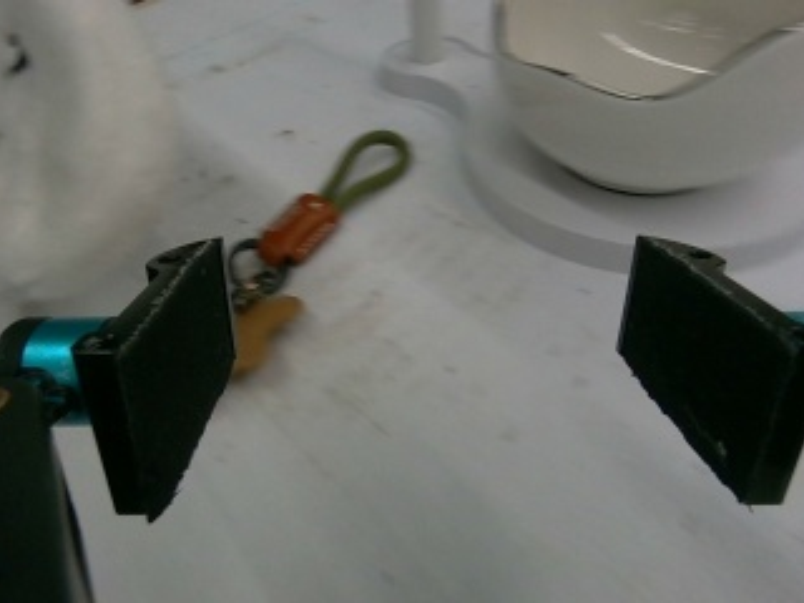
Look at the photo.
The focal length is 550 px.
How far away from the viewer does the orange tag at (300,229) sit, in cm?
I'd say 23.9 centimetres.
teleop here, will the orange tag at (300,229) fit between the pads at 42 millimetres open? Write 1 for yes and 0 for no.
1
